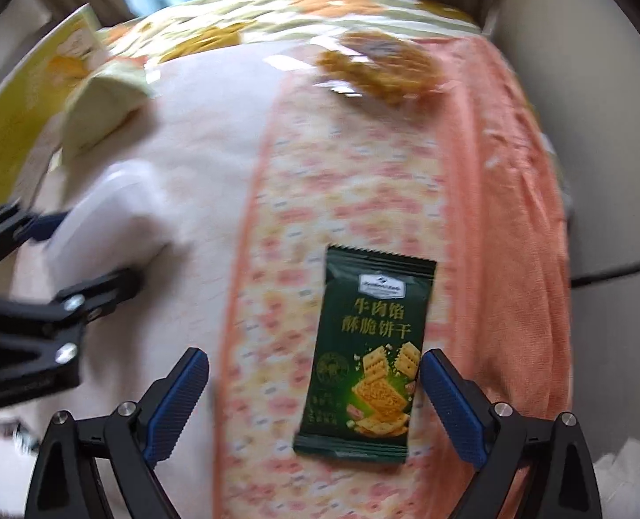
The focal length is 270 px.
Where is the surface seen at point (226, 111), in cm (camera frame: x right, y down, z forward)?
(-5.5, -9.0, 13.8)

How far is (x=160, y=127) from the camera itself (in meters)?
0.139

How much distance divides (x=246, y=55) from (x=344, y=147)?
0.442 feet

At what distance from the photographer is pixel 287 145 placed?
0.127 m

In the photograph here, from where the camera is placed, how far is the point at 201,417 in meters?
0.093

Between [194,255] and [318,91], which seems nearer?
[194,255]

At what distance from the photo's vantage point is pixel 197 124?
0.136m

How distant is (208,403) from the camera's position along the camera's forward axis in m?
0.096

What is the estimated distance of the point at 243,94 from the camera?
0.468 feet

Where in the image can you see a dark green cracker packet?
(367, 352)

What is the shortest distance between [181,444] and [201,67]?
255mm

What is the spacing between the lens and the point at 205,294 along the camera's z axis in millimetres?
105

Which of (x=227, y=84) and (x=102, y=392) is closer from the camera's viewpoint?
(x=102, y=392)

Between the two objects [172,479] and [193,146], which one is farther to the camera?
[193,146]

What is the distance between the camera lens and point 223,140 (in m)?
0.129

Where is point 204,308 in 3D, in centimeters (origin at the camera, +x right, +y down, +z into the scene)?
(-4.8, 2.0, 10.3)

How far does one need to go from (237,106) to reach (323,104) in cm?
5.1

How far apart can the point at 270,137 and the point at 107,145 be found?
13.4 centimetres
